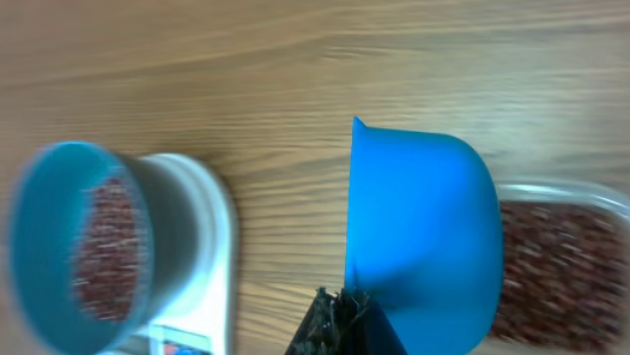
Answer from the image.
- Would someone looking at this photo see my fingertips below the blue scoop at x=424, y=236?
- Yes.
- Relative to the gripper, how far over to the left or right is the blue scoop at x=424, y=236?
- About 1.9 centimeters to the right, I think.
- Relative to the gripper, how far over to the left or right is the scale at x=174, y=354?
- About 17.3 centimeters to the left, I think.
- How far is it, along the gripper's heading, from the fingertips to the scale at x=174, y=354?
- About 18.7 centimeters along the axis.
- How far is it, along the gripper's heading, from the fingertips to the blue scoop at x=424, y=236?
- Around 1.7 centimeters forward.
